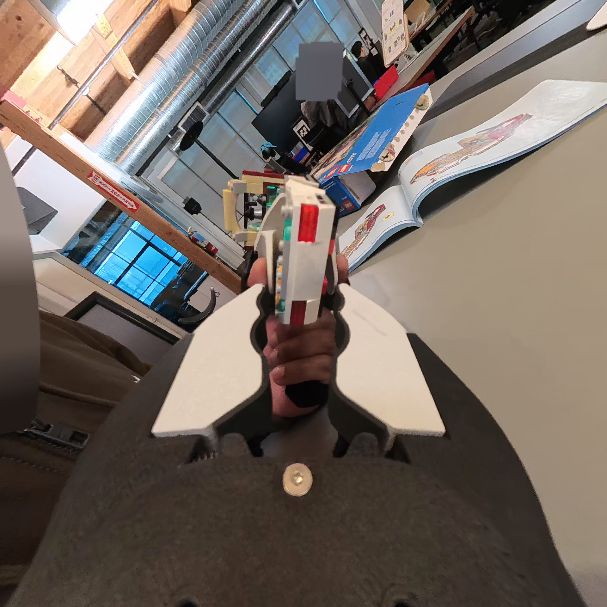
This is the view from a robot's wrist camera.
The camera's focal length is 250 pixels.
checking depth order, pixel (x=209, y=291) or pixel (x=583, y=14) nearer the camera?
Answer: Pixel (x=583, y=14)
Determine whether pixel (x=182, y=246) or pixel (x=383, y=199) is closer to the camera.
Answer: Pixel (x=383, y=199)
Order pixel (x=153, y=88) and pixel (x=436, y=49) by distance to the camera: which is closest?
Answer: Pixel (x=436, y=49)
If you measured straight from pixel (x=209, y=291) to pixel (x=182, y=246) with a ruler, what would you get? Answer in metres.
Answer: About 1.22 metres
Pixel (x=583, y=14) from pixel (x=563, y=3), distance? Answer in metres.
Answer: About 0.10 metres
